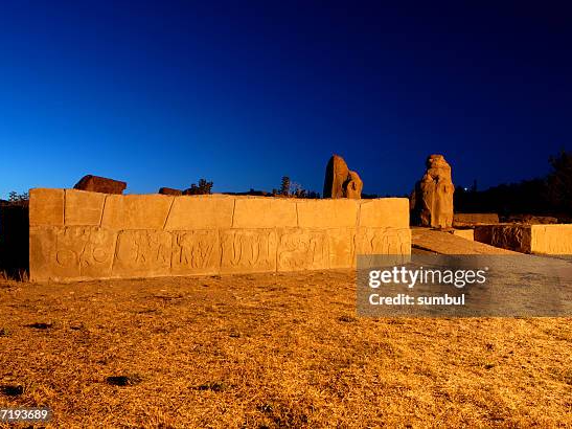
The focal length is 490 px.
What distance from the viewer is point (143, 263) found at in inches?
302

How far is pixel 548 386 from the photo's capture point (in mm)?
3229

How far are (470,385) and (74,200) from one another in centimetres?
609

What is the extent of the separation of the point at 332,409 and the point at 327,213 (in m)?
6.55

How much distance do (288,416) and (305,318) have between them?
2.36 m

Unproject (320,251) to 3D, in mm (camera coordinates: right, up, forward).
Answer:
(642, -690, 9088)

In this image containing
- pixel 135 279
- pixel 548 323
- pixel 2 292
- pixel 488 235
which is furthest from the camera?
pixel 488 235

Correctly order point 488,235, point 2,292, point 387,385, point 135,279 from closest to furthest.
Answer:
1. point 387,385
2. point 2,292
3. point 135,279
4. point 488,235

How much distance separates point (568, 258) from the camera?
1262cm

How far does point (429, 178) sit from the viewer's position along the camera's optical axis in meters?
17.3

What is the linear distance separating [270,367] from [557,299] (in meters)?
4.60

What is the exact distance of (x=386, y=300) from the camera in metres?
6.24

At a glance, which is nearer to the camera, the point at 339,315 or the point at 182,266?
the point at 339,315

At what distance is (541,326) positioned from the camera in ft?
15.9

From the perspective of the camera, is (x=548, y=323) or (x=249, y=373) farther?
(x=548, y=323)

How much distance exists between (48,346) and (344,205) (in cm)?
638

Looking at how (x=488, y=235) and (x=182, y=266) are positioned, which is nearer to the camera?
(x=182, y=266)

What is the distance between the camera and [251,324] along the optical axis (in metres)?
4.76

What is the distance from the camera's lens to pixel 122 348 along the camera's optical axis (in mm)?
3903

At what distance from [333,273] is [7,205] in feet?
23.5

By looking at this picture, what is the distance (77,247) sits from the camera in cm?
725

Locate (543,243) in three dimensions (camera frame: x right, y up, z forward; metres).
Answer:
(7.39, -0.83, 13.89)

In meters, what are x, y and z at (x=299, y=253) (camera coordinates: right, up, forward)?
(0.25, -0.71, 8.87)
